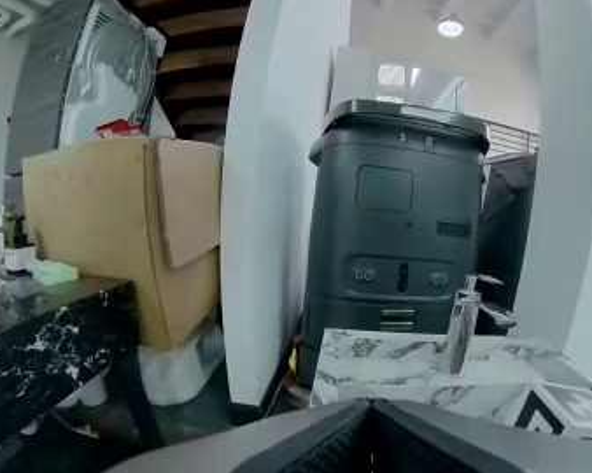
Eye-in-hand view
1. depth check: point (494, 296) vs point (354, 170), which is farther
point (494, 296)
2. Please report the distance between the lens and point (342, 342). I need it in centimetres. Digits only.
42.6
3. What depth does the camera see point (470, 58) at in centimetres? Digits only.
379.4
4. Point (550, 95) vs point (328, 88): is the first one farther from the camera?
No
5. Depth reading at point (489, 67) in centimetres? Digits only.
371.8
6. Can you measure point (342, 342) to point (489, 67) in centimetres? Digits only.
582.1
